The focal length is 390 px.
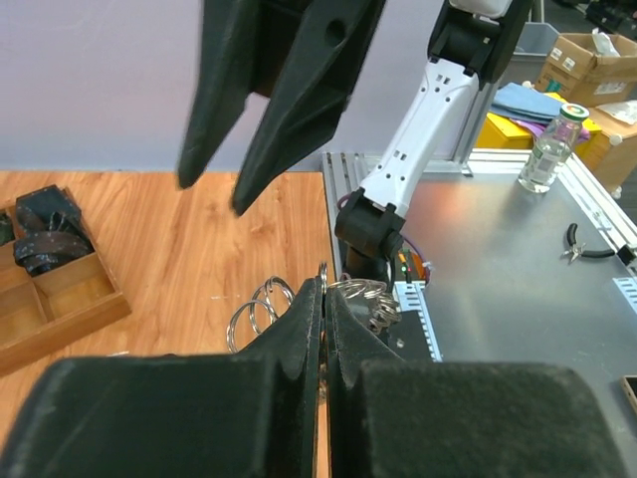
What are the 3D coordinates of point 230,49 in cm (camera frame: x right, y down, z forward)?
(-3.7, -7.6, 15.1)

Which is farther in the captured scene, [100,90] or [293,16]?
[100,90]

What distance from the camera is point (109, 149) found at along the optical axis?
764mm

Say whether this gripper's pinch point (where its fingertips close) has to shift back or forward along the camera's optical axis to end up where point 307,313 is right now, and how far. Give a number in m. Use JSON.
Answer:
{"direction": "back", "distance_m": 0.042}

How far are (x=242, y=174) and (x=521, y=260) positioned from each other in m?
0.63

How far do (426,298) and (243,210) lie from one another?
0.48 metres

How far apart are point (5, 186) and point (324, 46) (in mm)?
786

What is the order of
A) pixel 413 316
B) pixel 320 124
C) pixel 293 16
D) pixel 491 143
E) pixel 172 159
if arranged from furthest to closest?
pixel 491 143 → pixel 172 159 → pixel 413 316 → pixel 320 124 → pixel 293 16

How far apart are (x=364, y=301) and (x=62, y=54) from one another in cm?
63.0

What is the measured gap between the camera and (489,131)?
3.889ft

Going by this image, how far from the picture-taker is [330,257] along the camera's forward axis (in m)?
0.64

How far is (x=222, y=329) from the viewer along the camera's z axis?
21.04 inches

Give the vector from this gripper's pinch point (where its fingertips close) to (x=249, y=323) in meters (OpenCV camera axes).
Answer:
(-0.105, 0.094, 0.394)

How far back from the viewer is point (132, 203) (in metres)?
0.68

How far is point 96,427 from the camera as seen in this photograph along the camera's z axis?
3.1cm

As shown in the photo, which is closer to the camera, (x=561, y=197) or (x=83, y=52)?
(x=83, y=52)

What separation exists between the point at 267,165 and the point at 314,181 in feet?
2.00

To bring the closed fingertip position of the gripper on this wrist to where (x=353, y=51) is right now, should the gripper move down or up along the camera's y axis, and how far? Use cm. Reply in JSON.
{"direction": "up", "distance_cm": 10.3}

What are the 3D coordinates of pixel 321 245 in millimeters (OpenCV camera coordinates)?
(-5, 5, 651)

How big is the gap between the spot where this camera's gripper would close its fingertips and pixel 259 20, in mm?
120

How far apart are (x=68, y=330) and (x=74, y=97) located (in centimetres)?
43.5

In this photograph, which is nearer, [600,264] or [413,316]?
[413,316]

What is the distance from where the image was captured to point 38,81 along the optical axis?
65.7cm

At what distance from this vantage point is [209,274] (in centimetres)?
59.3

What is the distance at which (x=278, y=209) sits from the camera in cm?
70.0

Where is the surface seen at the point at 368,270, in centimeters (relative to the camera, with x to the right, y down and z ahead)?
(6.3, 4.0, 56.0)

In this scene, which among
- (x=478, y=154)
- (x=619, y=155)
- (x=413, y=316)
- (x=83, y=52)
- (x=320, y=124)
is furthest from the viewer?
(x=619, y=155)
